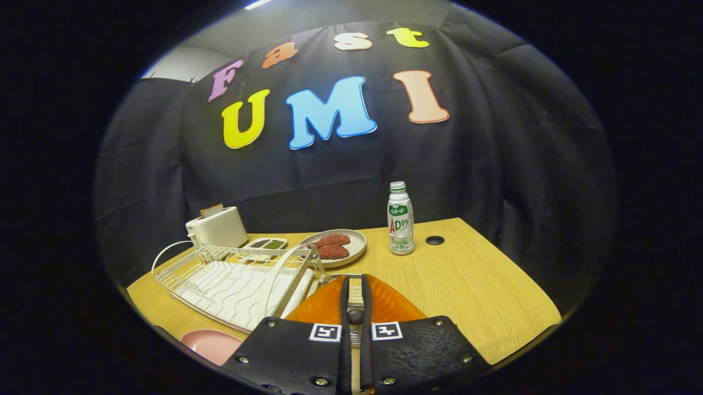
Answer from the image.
The camera sees the orange plate near (321, 307) at a depth of 9.1 centimeters.
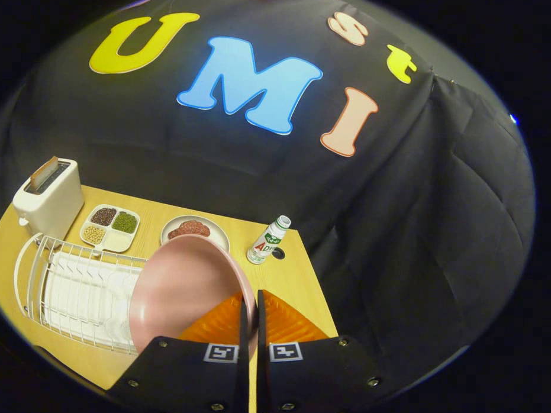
The camera sees the surface at (377, 96) at a depth of 52.3 centimeters.
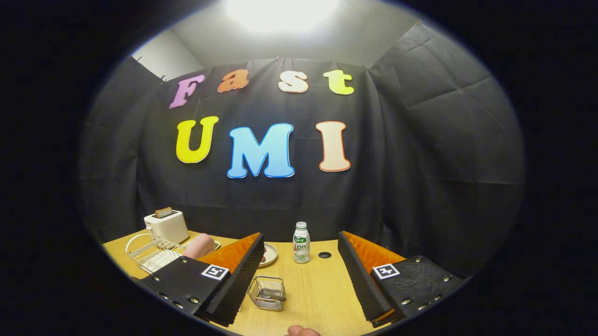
The camera sees the small white dish near (269, 254) at a depth of 52.7 centimeters.
